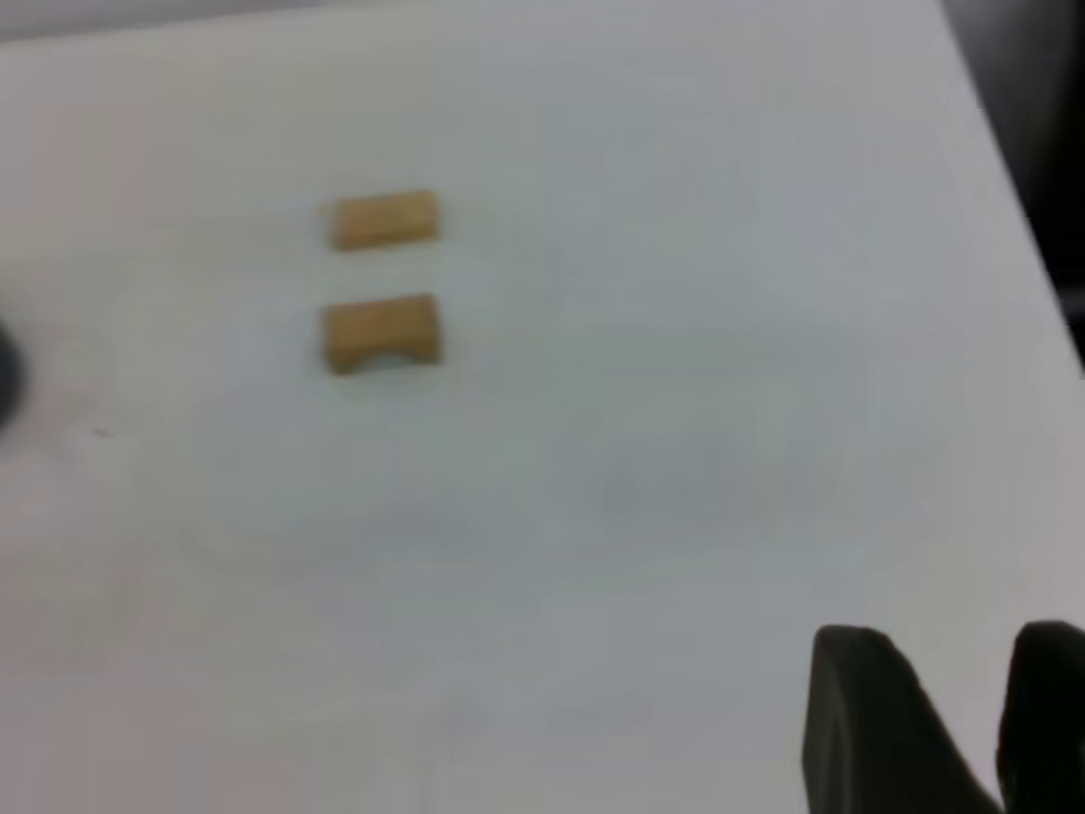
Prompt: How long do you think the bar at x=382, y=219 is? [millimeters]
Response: Probably 54 millimeters.

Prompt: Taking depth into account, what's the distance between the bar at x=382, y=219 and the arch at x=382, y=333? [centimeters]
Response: Close to 8.0 centimeters.

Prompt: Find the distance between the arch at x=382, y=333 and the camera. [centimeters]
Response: Looks like 47.1 centimeters.

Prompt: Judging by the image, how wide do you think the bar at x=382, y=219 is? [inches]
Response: 1.0 inches wide.

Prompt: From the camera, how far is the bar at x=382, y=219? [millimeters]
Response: Maybe 522 millimeters.

